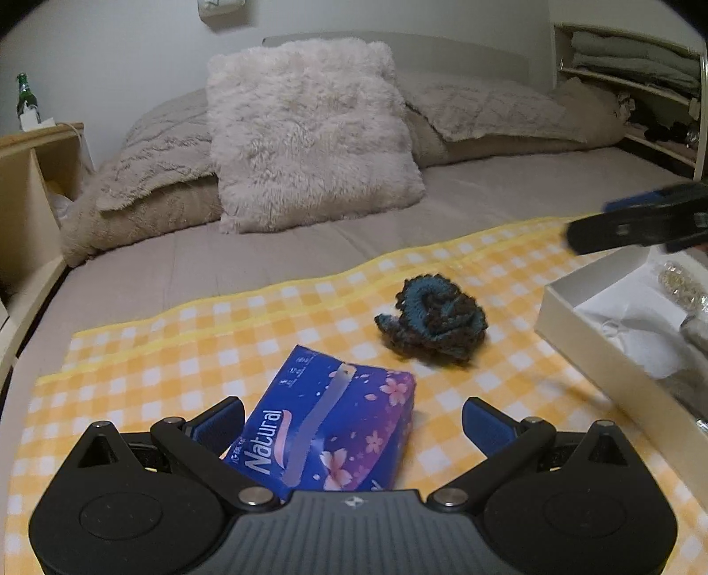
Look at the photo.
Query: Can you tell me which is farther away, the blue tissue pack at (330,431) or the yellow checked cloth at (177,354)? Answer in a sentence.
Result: Between the blue tissue pack at (330,431) and the yellow checked cloth at (177,354), the more distant from the lens is the yellow checked cloth.
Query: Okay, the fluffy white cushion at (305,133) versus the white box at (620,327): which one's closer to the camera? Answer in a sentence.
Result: When the fluffy white cushion at (305,133) and the white box at (620,327) are compared by distance to the camera, the closer is the white box.
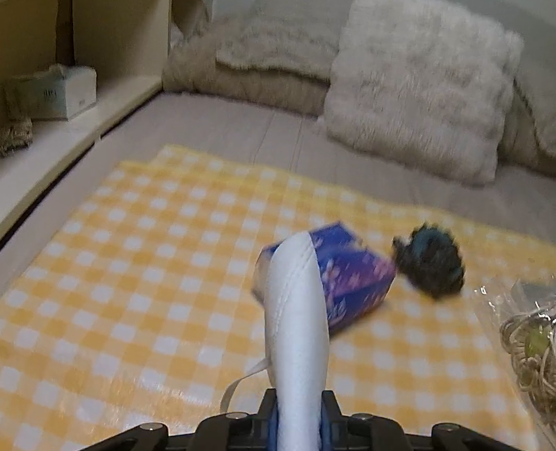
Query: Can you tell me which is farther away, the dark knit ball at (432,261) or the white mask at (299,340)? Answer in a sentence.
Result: Between the dark knit ball at (432,261) and the white mask at (299,340), the more distant from the lens is the dark knit ball.
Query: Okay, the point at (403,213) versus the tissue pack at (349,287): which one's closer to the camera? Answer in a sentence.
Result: When the point at (403,213) and the tissue pack at (349,287) are compared by distance to the camera, the closer is the tissue pack at (349,287).
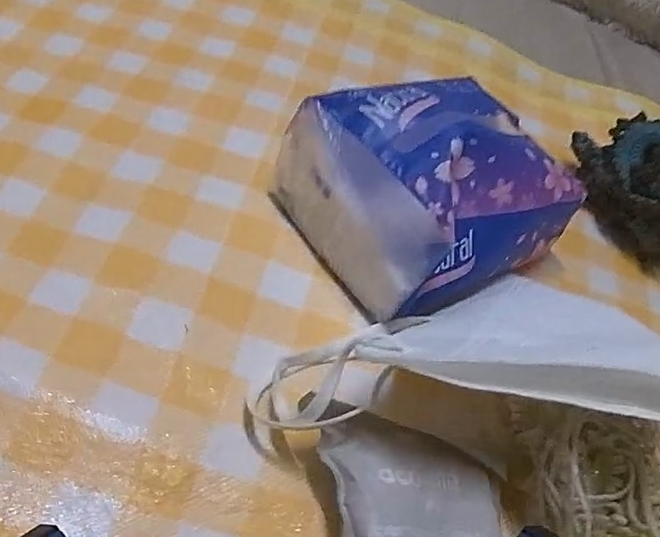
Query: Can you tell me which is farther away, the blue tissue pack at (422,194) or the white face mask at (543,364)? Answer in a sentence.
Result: Between the blue tissue pack at (422,194) and the white face mask at (543,364), the more distant from the lens is the blue tissue pack.
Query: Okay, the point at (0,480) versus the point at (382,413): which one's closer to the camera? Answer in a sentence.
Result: When the point at (0,480) and the point at (382,413) are compared by distance to the camera, the closer is the point at (0,480).
